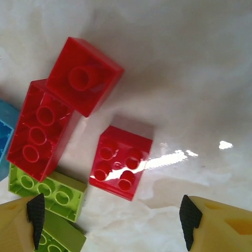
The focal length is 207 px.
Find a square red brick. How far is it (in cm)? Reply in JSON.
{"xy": [121, 163], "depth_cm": 12.6}
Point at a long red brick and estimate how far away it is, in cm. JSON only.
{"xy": [42, 136], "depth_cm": 13.7}
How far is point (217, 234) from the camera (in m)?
0.063
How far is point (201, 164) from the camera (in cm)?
13.1
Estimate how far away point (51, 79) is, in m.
0.117
